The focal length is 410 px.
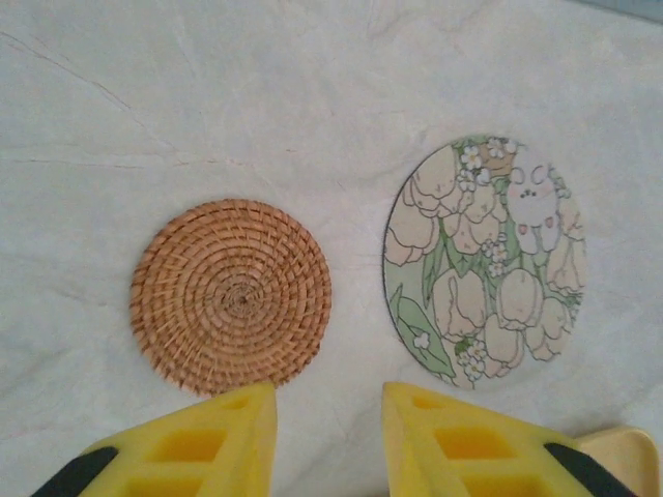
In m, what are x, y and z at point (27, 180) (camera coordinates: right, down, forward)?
(-0.139, -0.032, 0.188)

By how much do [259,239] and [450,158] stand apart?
0.142 m

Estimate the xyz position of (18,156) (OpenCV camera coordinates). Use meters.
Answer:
(-0.143, -0.043, 0.187)

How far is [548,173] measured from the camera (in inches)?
12.09

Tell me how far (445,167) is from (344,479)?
208 millimetres

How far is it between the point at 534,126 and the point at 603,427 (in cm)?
24.8

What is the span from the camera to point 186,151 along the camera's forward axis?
21.4 cm

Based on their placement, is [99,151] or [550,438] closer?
[550,438]

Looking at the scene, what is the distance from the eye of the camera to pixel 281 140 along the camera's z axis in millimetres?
233

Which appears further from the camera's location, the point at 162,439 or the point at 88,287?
the point at 88,287

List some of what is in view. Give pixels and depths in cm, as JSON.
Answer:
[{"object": "wicker coaster", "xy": [230, 297], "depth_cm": 21.8}]

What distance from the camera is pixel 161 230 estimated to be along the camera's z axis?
0.682 feet

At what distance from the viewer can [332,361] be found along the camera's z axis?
242 mm

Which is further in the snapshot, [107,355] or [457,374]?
[457,374]

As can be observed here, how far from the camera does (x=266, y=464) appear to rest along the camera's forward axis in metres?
0.081

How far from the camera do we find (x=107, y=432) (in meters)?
0.198

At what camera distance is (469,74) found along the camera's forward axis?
0.929 ft

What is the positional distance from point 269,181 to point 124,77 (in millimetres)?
89
